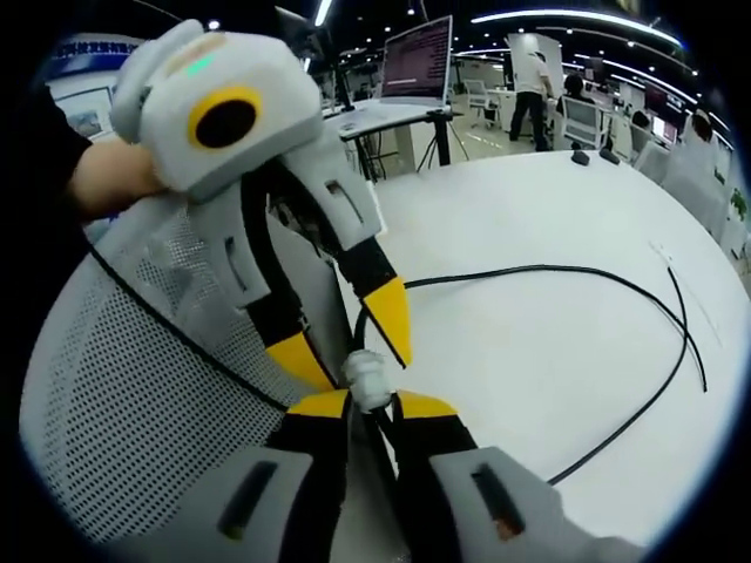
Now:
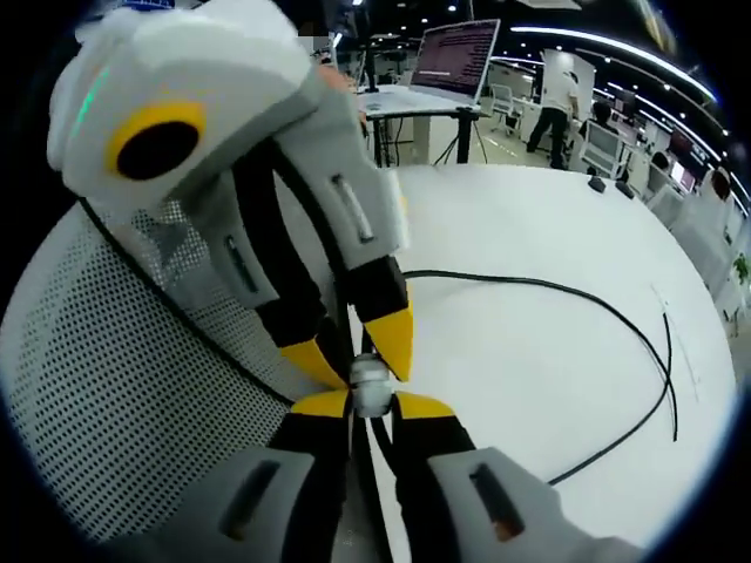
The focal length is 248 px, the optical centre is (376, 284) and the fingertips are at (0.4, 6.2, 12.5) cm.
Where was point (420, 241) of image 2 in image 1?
[412, 249]
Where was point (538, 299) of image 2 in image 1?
[538, 284]
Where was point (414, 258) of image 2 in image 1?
[409, 267]
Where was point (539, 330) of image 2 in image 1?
[543, 313]
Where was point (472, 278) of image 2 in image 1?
[468, 276]
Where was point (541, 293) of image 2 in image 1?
[540, 278]
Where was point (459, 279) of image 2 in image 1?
[455, 280]
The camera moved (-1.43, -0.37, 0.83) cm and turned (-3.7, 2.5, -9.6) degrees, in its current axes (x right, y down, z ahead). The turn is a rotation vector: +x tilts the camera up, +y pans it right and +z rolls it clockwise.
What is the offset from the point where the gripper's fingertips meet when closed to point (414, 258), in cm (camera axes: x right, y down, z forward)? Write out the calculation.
Same point in image 1: (409, 267)
Lens distortion: small
Without the rotation = (409, 267) rotated by (3.7, -2.5, 9.6) degrees = (402, 256)
Parallax in x = 402 - 414 = -12 px
Pixels from centre = 402 - 376 = 26 px
Depth = (focal length · move right - pixels from centre · move ahead) / parallax = (248 · (-1.43) - 26 · 0.83) / (-12) = (-354.64 - 21.58) / (-12) = -376.22 / (-12) = 31.4 cm
Right of the camera = (x - centre x) · depth / focal length = (414 - 376) · 31.4 / 248 = 4.8 cm
Down from the camera = (y - centre y) · depth / focal length = (258 - 284) · 31.4 / 248 = -3.3 cm
From the fingertips = (right, down, depth) - fingertips = (4.8, -3.3, 31.4) - (0.4, 6.2, 12.5) = (4.4, -9.5, 18.9) cm
Is that point where the fingertips would close? no
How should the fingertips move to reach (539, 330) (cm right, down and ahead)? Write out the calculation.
Same point in image 1: (543, 313)
Lens distortion: too large to triangulate
Depth by eye ≈ 23.4 cm
Right of the camera ≈ 18.4 cm
Down from the camera ≈ 5.2 cm
From the fingertips = (right, down, depth) - fingertips = (18.4, 5.2, 23.4) - (0.4, 6.2, 12.5) = (18.0, -1.0, 10.9) cm
Is that point where the fingertips would close? no
